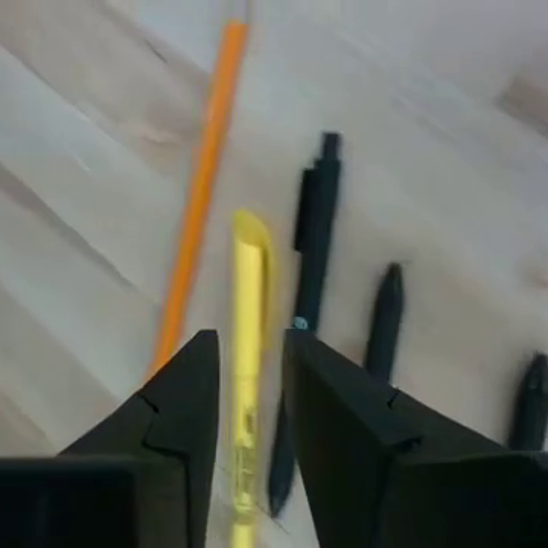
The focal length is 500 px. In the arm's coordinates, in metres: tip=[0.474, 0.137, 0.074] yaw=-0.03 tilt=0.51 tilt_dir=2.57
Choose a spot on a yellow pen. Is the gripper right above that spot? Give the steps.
Yellow pen: at (248, 358)
Where the gripper would land: (333, 303)
Error right in the image ~ -0.028 m
Error up in the image ~ -0.021 m
Image right, in the arm's axes = (cos(yaw), sin(yaw)) = (cos(-0.03), sin(-0.03)) = (1.000, -0.030)
Image up, in the arm's axes = (-sin(yaw), cos(yaw)) = (0.030, 1.000)
Move = error right * image right + error up * image up = -0.028 * (1.000, -0.030) + (-0.021) * (0.030, 1.000) = (-0.029, -0.020) m
Target = tip + move = (0.474, 0.137) + (-0.029, -0.020) = (0.445, 0.117) m
Length of the move = sqrt((-0.029)**2 + (-0.020)**2) = 0.035 m
Lined up (within 0.02 m)? 0.035 >= 0.02, so no
